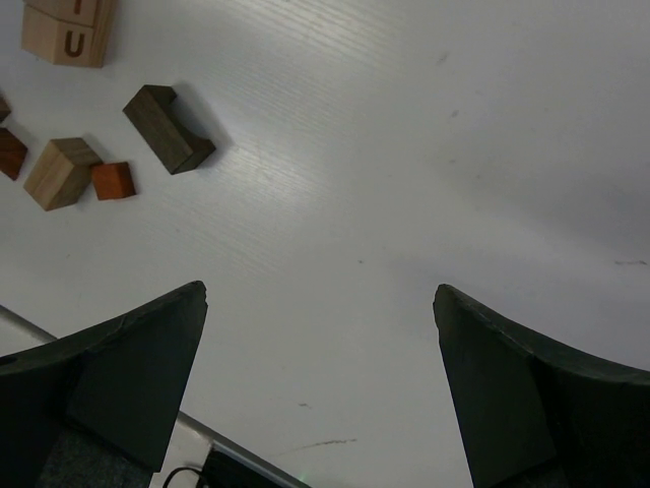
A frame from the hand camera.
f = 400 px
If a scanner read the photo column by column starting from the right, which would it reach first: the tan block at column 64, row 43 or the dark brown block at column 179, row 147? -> The dark brown block.
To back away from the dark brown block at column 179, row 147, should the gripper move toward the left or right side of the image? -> Right.
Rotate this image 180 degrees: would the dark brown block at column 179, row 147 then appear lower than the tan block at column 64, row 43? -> No.
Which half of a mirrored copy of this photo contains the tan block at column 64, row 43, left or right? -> Right.
